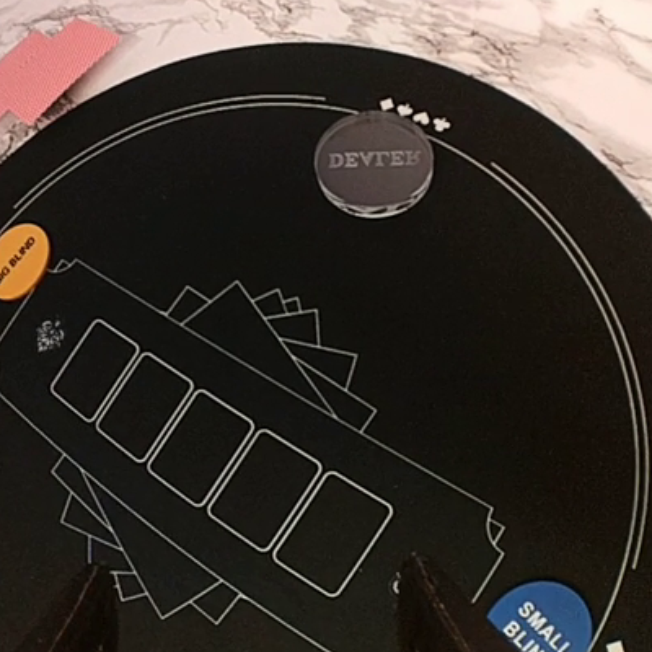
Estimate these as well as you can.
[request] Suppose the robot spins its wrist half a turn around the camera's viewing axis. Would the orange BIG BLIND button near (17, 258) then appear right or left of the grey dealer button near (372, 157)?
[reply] Right
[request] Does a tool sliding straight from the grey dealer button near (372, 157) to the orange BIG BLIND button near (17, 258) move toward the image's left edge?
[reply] Yes
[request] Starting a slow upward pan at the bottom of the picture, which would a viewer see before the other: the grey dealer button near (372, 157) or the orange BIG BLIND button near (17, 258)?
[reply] The orange BIG BLIND button
